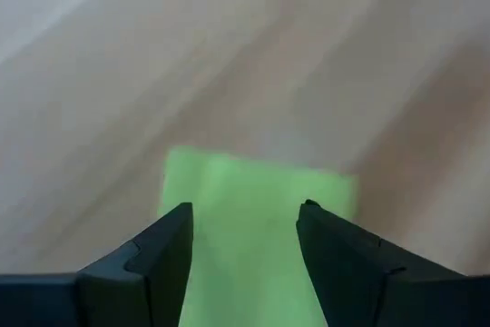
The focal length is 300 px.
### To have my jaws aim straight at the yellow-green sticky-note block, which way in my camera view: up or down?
Go down to aim at the yellow-green sticky-note block.

